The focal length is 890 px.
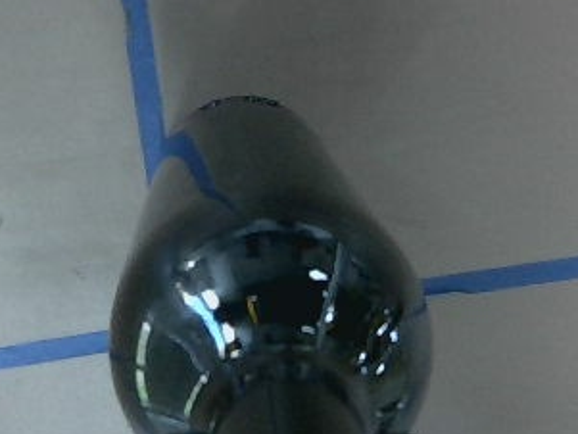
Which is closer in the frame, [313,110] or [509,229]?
[313,110]

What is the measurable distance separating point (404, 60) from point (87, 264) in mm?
151

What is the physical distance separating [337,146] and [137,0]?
98 mm

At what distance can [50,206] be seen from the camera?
1.145 feet

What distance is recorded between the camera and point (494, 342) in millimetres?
391

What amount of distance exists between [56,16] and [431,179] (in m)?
0.163

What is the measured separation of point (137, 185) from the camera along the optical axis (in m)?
0.352

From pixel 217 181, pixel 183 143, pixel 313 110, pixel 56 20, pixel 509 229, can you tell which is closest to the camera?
pixel 217 181

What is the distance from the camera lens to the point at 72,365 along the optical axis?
0.369 metres

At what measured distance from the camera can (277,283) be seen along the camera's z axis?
0.185m

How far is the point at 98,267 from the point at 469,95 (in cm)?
16.5

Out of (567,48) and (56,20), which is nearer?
(56,20)

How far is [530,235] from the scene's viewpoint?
1.245 ft

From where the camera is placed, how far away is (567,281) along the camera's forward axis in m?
0.388

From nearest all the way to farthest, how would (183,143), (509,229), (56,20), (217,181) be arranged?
(217,181) → (183,143) → (56,20) → (509,229)

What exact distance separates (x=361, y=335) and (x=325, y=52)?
18.3 centimetres

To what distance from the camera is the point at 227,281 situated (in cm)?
18.8

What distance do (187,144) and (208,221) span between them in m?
0.097

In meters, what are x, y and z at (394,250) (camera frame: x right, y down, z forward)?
(0.025, 0.008, 0.211)

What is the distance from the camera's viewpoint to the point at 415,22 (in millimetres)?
348

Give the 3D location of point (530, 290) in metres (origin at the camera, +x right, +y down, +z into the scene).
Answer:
(0.102, 0.031, 0.387)

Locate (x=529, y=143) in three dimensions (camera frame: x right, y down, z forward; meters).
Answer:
(0.097, -0.030, 0.368)

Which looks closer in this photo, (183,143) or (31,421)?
(183,143)
